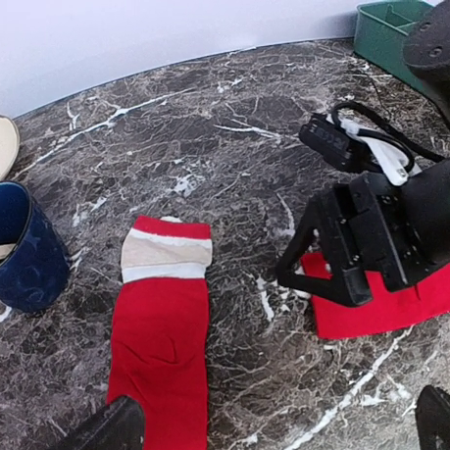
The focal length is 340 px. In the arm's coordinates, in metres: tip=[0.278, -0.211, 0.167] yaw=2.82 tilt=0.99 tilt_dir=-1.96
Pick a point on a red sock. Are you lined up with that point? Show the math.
Red sock: at (162, 308)
Going straight down, the gripper lands at: (258, 422)
Gap right in the picture: about -0.078 m
Gap up in the picture: about 0.086 m
Picture right, in the arm's axes = (cos(yaw), sin(yaw)) = (cos(2.82), sin(2.82)) = (-0.949, 0.316)
Picture up, in the arm's axes = (-sin(yaw), cos(yaw)) = (-0.316, -0.949)
Move = gap right * picture right + gap up * picture up = -0.078 * (-0.949, 0.316) + 0.086 * (-0.316, -0.949) = (0.047, -0.106) m
Target = tip + move = (0.278, -0.211) + (0.047, -0.106) = (0.325, -0.317) m
Distance to move = sqrt(0.047^2 + (-0.106)^2) = 0.116 m
Lined up (within 0.02 m)? 0.116 >= 0.02, so no
